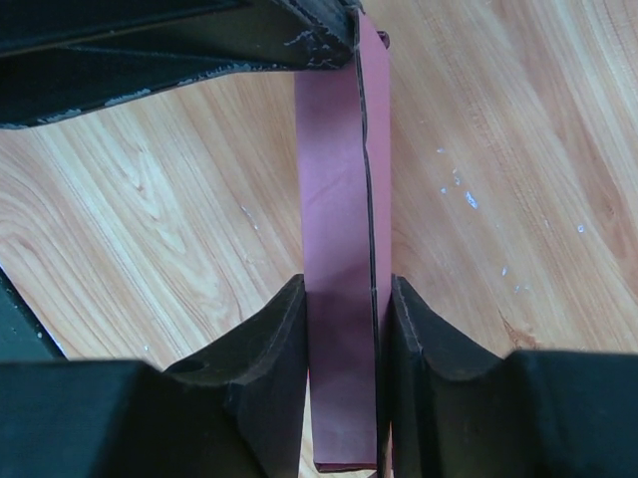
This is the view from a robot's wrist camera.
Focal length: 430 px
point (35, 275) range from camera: 0.214 m
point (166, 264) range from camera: 0.209 m
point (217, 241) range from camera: 0.205 m
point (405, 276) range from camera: 0.201 m
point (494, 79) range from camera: 0.182 m
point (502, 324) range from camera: 0.202 m
